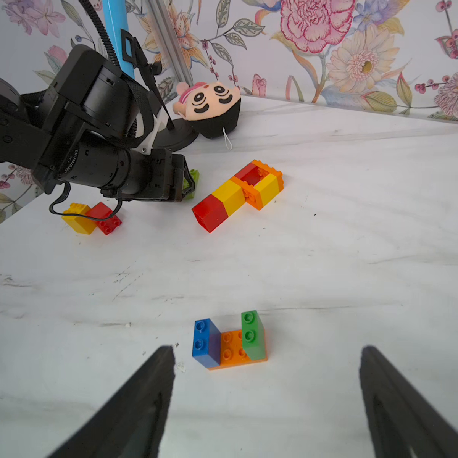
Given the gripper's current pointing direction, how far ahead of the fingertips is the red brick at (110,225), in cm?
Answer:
31.8 centimeters along the approach axis.
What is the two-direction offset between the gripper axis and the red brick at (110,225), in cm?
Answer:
Go 26.5 centimeters left and 11.4 centimeters down.
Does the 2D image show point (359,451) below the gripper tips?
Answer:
Yes.
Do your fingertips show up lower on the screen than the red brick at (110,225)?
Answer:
Yes.
